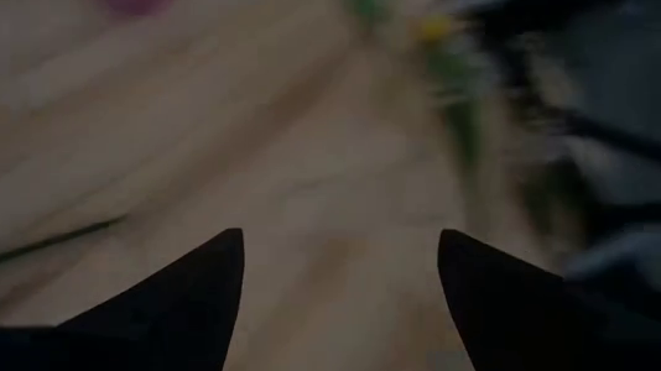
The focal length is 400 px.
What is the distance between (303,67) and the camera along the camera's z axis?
0.406 meters

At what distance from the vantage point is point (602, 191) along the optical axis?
0.697 metres

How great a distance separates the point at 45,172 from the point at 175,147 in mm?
90

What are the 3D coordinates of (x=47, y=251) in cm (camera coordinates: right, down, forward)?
(-18.6, 4.4, 25.2)

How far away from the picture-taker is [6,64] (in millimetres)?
255

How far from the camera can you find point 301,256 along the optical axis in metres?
0.367

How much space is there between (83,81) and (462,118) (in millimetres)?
429

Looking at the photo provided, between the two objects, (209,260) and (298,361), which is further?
(298,361)

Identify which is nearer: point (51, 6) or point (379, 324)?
point (51, 6)

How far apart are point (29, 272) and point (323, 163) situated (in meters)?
0.254

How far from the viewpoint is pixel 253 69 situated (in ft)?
1.213

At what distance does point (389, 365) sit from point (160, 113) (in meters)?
0.321

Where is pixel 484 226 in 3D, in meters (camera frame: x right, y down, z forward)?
(0.203, 0.055, 0.541)

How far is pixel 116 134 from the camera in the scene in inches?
11.39

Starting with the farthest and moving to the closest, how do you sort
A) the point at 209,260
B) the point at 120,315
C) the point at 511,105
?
the point at 511,105
the point at 209,260
the point at 120,315

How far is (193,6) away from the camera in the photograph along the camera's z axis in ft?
1.127

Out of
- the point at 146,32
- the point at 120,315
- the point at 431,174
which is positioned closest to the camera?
the point at 120,315

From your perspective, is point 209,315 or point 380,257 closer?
point 209,315

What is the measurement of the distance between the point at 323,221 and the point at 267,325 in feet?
0.356

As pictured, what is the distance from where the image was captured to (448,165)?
20.44 inches

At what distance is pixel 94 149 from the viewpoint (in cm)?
27.9

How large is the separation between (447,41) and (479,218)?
0.231 m

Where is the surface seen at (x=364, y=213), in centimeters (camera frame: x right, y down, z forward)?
(3.5, 2.9, 42.0)
